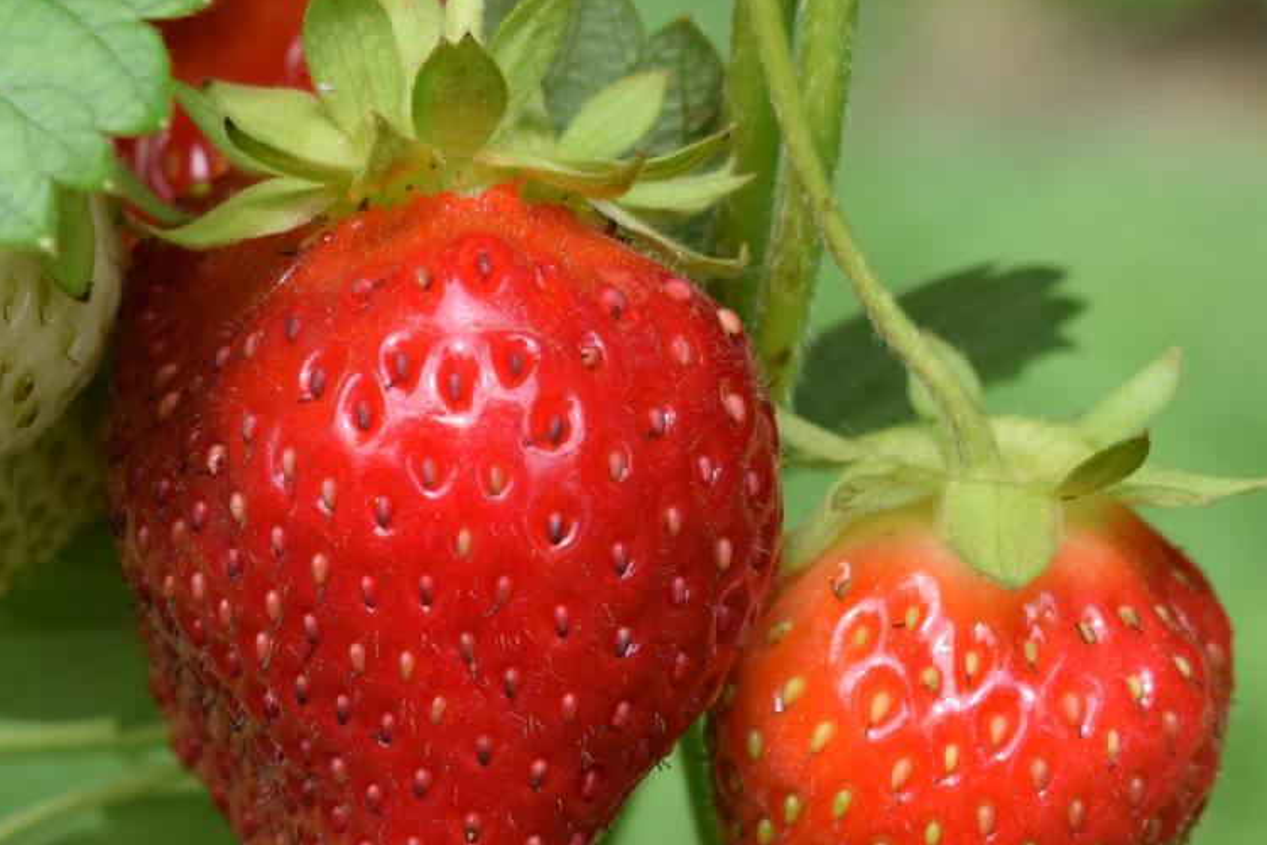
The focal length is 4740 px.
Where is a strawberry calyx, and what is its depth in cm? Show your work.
Pixel: (446, 119)
Edges: (186, 100), (725, 146)
Size in the image = sqrt((725 - 186)**2 + (146 - 100)**2) = 541 px
Physical size ~ 2.6 cm
Distance from the camera = focal length * physical size / size in the image = 4740 * 2.6 / 541 = 22.8 cm
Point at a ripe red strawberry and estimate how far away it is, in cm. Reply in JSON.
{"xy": [433, 555], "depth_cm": 22.7}
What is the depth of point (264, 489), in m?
0.230
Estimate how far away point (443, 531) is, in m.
0.227
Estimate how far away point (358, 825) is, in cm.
23.4
